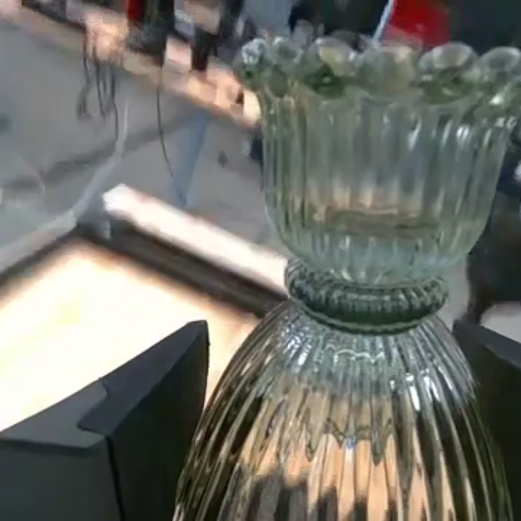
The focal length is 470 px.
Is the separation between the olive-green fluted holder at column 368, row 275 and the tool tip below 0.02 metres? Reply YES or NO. NO
